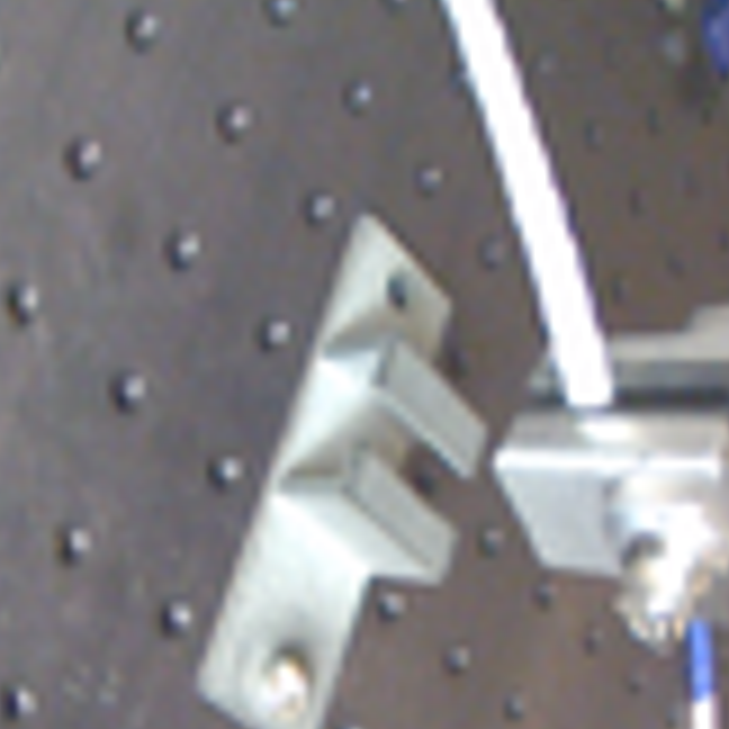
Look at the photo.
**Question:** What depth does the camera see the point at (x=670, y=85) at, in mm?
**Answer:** That's 303 millimetres.

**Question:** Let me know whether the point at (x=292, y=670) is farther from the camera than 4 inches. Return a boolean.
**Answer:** True

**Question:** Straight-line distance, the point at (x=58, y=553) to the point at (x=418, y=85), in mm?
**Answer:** It's about 121 millimetres.

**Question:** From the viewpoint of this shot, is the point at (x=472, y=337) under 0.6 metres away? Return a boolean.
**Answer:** True

